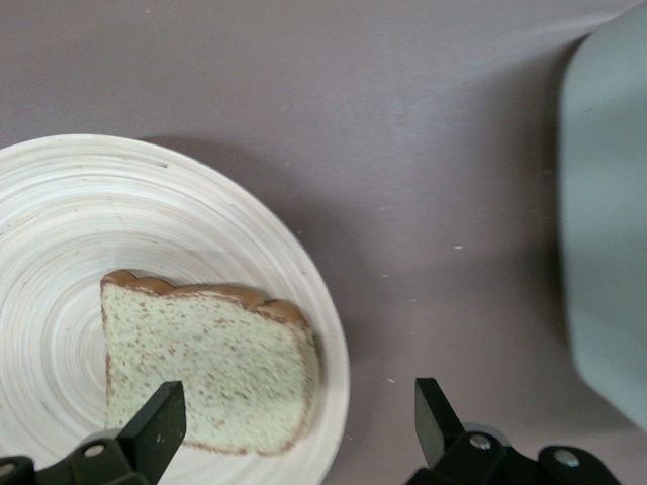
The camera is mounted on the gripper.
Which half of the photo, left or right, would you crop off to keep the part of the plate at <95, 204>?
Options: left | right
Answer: right
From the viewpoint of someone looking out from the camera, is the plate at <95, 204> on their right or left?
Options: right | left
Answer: left
